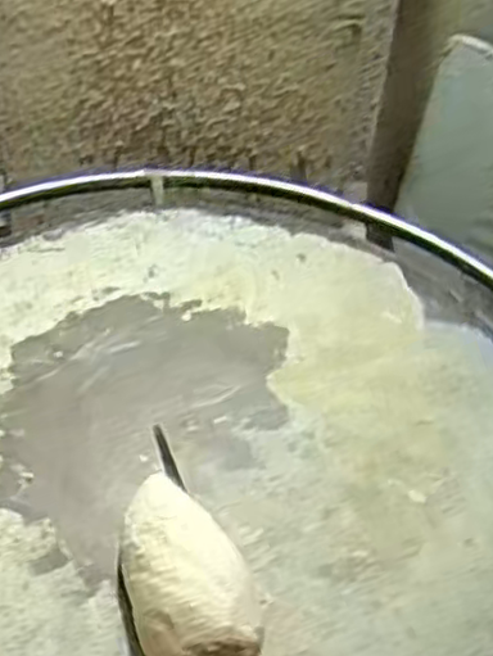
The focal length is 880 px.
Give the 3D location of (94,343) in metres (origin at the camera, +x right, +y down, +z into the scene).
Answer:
(-0.141, 0.016, 0.812)

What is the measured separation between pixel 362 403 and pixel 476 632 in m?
0.23

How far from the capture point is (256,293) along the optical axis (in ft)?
2.89

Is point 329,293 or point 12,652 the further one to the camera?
point 329,293

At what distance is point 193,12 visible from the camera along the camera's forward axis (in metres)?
1.05

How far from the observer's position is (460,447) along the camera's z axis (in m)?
0.76

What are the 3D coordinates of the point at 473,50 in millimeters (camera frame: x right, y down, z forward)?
(252, -306, 1077)

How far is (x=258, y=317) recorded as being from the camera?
0.86m

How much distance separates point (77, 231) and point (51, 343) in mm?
169

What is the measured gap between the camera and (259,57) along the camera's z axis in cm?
109.4

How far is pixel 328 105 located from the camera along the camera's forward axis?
1.13 metres

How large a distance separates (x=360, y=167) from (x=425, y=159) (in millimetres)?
118

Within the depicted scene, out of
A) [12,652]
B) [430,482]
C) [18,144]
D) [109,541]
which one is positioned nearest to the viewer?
[12,652]

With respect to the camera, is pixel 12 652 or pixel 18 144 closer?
pixel 12 652

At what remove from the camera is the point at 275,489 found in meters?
0.71

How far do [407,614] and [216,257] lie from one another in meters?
0.42

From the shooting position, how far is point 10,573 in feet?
2.08

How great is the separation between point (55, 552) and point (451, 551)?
12.17 inches

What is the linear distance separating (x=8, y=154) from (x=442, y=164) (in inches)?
21.48

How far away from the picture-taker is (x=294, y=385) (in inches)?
31.31

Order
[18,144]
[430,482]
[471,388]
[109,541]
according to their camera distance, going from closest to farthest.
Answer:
[109,541] → [430,482] → [471,388] → [18,144]

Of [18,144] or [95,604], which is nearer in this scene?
[95,604]

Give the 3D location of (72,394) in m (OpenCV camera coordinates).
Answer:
(-0.153, 0.060, 0.764)
